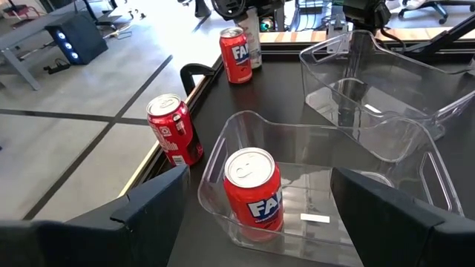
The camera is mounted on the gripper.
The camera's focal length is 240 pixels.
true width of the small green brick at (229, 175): Small green brick not found
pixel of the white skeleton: White skeleton not visible
upright red can pixel: (253, 194)
